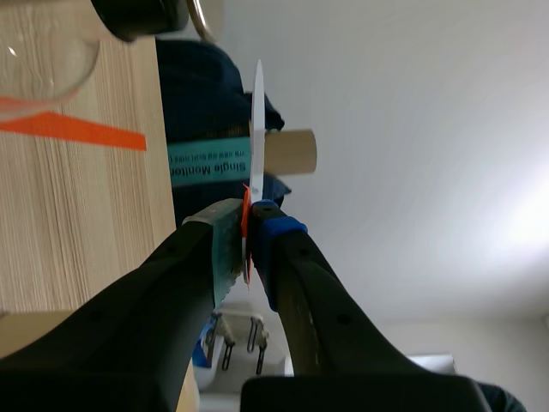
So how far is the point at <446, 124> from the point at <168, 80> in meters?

~0.870m

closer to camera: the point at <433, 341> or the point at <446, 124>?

The point at <446, 124>.

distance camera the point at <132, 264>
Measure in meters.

Estimated at 0.341m.

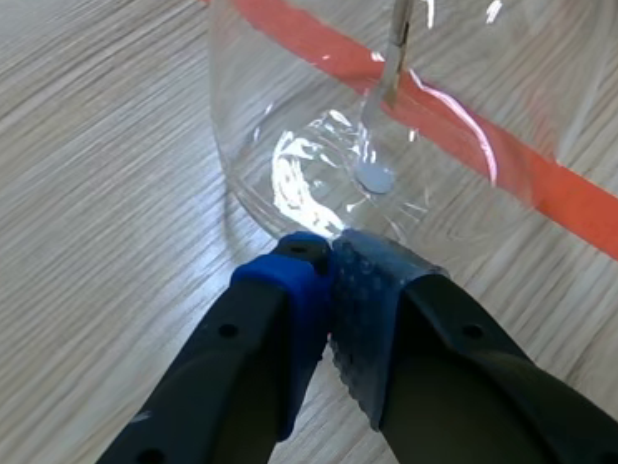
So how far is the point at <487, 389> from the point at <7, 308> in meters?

~0.131m

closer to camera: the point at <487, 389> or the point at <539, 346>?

The point at <487, 389>.

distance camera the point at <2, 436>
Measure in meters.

Estimated at 0.152m.

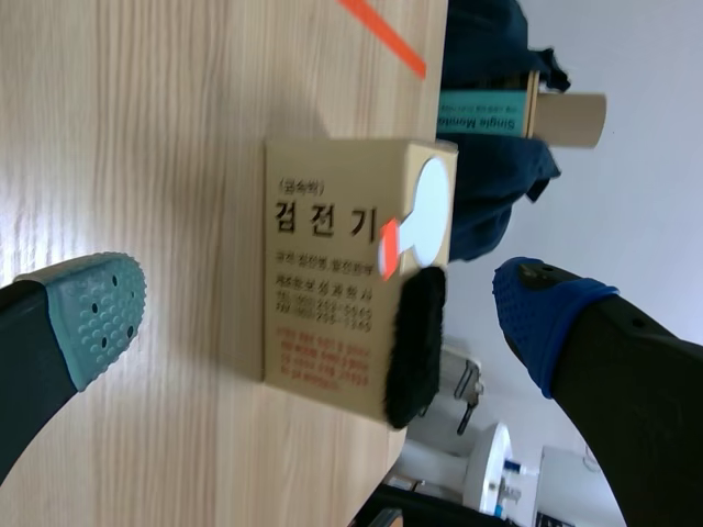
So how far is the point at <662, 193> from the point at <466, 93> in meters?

~0.796m

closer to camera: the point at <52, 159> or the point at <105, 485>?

The point at <52, 159>.

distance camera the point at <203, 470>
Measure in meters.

Estimated at 0.271m.

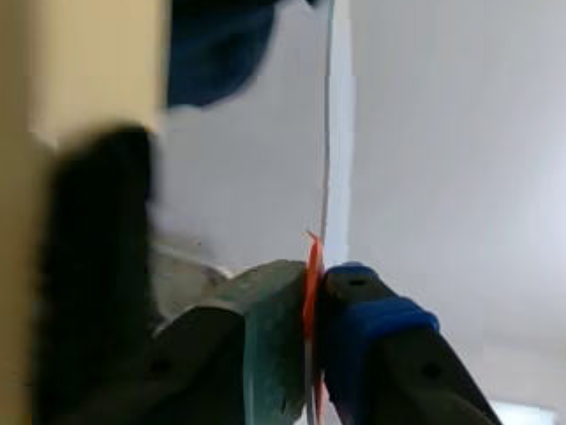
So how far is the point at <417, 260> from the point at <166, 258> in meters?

~0.746m

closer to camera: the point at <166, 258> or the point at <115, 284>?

The point at <115, 284>.

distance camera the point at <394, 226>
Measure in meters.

Estimated at 1.888m.

